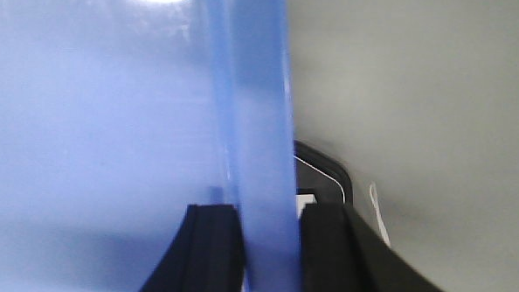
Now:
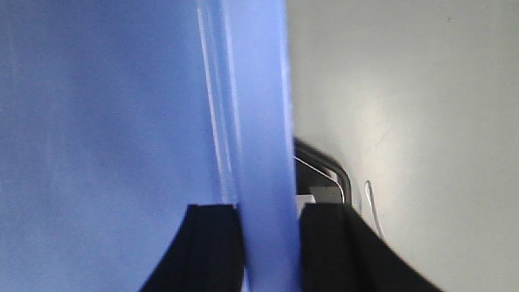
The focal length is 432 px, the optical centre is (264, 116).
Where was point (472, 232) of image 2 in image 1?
[473, 233]
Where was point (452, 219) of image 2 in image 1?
[453, 221]
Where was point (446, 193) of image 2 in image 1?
[448, 194]
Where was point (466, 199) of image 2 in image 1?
[467, 200]
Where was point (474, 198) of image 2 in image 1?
[475, 199]
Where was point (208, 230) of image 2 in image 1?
on the gripper
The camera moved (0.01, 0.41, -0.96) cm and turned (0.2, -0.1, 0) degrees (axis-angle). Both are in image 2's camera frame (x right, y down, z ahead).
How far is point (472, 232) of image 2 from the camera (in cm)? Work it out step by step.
In image 1: (473, 233)
Lens distortion: small
Corrected for the turn = (473, 233) rotated by (-0.2, 0.1, 0) degrees = (474, 235)
Disparity in y = 235 − 232 = 3 px, too small to triangulate
Estimated depth ≈ 95.9 cm
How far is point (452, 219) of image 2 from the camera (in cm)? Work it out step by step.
In image 1: (453, 221)
Lens distortion: small
Corrected for the turn = (453, 221) rotated by (-0.2, 0.1, 0) degrees = (454, 223)
Disparity in y = 223 − 219 = 4 px, too small to triangulate
Estimated depth ≈ 95.8 cm
